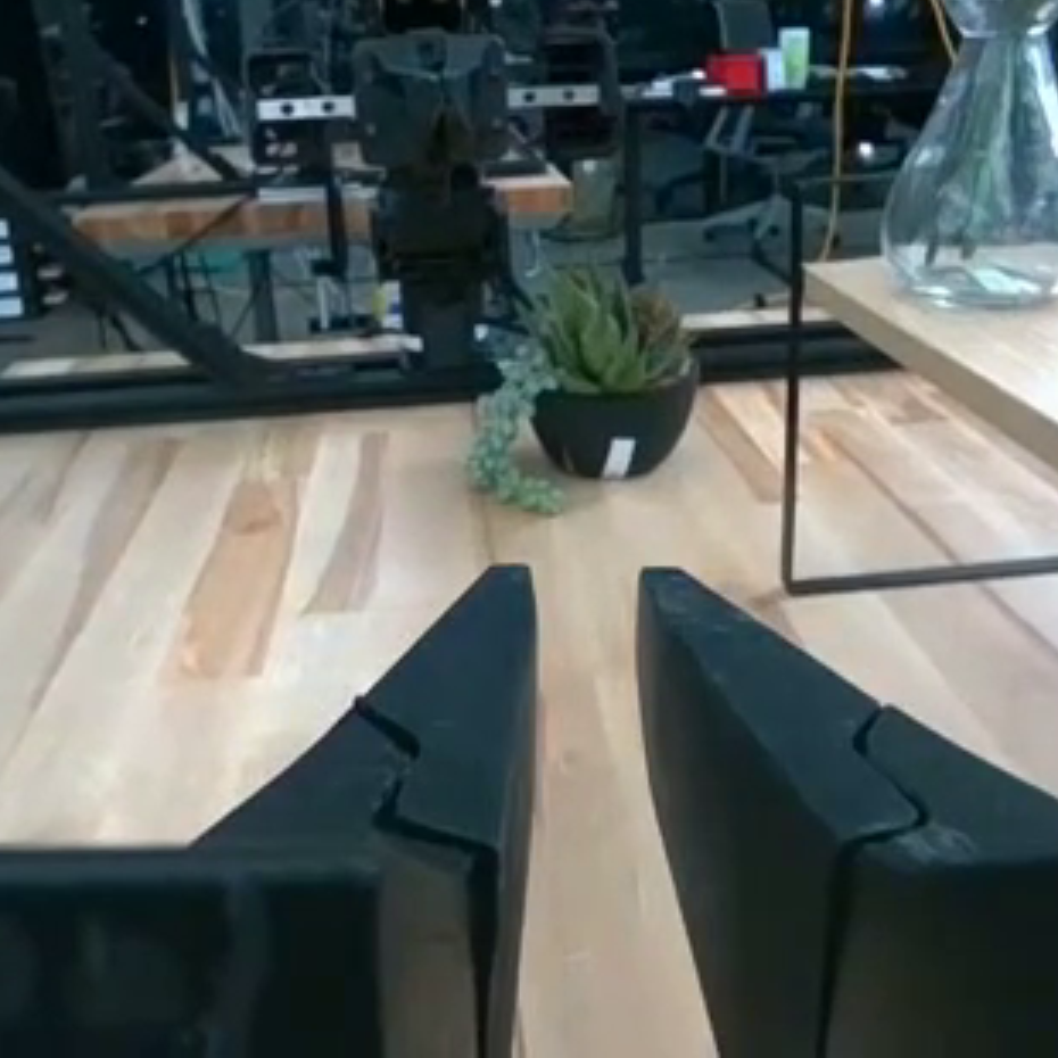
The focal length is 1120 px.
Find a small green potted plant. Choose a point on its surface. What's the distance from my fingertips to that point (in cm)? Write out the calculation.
Where the fingertips would meet: pixel (612, 626), depth ≈ 10.9 cm
Small green potted plant: pixel (602, 370), depth ≈ 57.4 cm
Ahead = object depth - fingertip depth = 57.4 - 10.9 = 46.5 cm
Right of the fingertips ≈ 4.0 cm
Down from the fingertips ≈ -5.2 cm
Distance = √(ahead² + right² + down²) = √(46.5² + 4.0² + (-5.2)²) = 47.0 cm
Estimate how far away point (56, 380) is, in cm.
79.1
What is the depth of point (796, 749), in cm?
7.0
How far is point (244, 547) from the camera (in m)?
0.560
